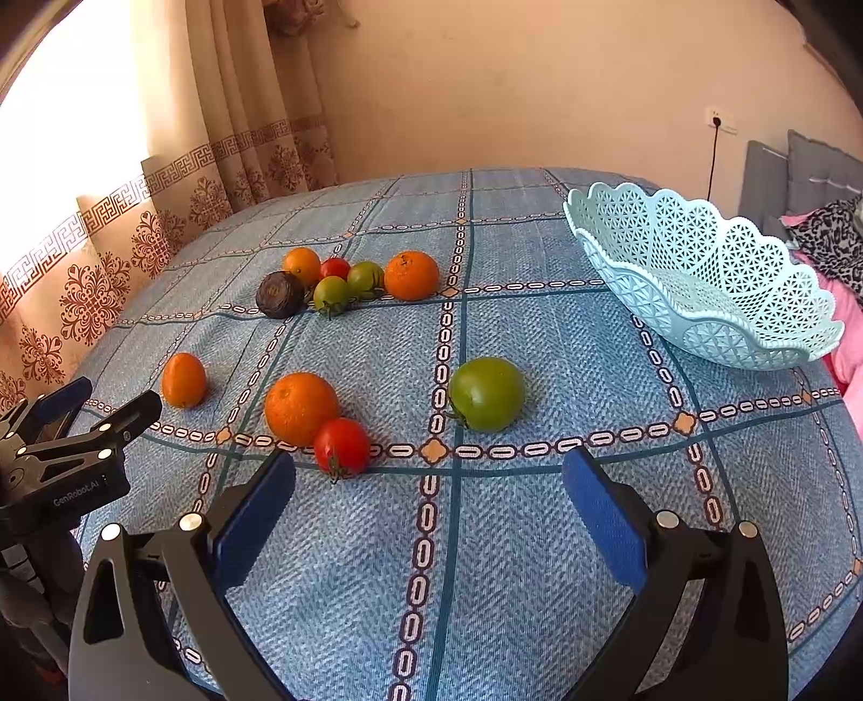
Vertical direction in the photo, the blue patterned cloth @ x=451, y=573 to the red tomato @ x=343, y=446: up.
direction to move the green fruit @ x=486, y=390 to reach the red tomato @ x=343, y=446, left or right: left
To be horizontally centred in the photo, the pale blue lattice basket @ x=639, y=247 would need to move left.
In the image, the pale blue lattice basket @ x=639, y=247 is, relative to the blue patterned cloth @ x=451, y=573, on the right.
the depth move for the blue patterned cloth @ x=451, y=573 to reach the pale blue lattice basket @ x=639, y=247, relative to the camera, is farther
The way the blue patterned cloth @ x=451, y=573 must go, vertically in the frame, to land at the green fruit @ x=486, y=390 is up.
